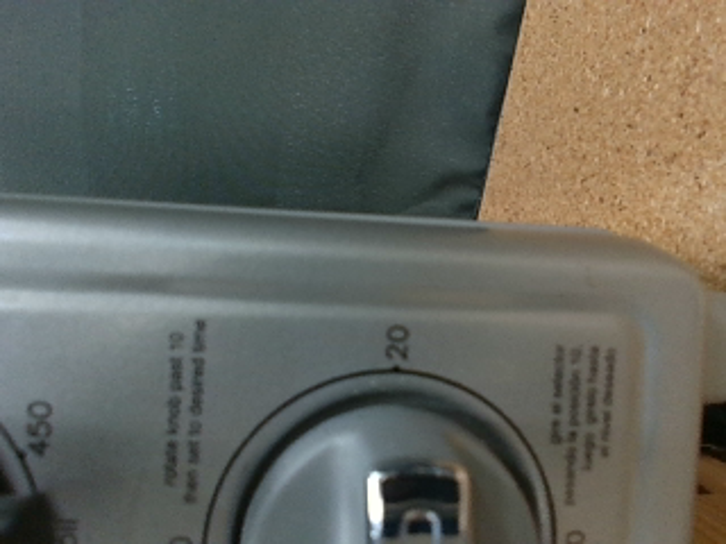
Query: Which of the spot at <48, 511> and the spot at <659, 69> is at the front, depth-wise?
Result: The spot at <48, 511>.
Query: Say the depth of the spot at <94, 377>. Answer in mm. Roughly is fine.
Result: 79 millimetres.
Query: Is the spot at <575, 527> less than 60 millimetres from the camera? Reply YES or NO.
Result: NO.
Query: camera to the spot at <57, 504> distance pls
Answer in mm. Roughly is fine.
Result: 79 millimetres.
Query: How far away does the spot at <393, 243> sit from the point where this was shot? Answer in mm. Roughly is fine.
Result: 84 millimetres.
